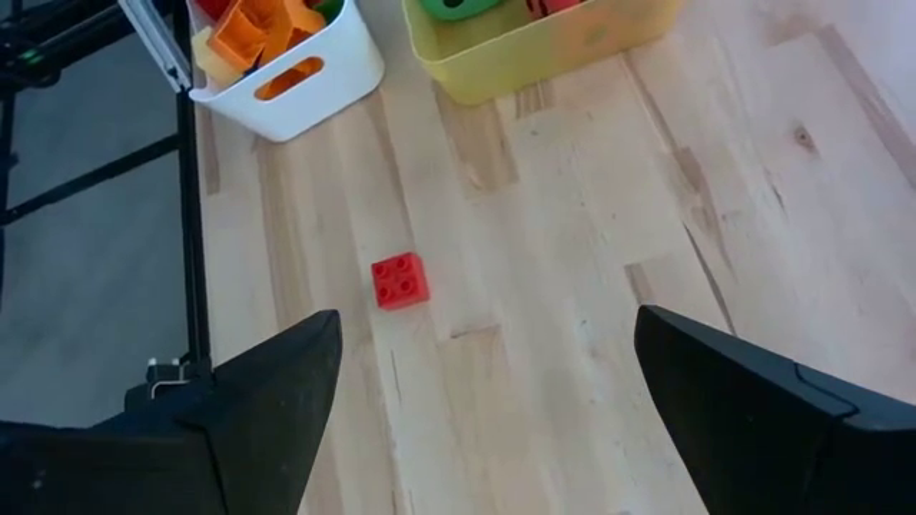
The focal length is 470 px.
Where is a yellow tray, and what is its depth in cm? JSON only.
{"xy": [491, 52], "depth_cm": 31.3}
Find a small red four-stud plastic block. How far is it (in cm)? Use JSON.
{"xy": [398, 278], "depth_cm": 32.2}
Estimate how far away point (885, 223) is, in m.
0.261
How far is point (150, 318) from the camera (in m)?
1.476
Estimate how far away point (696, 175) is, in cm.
29.8
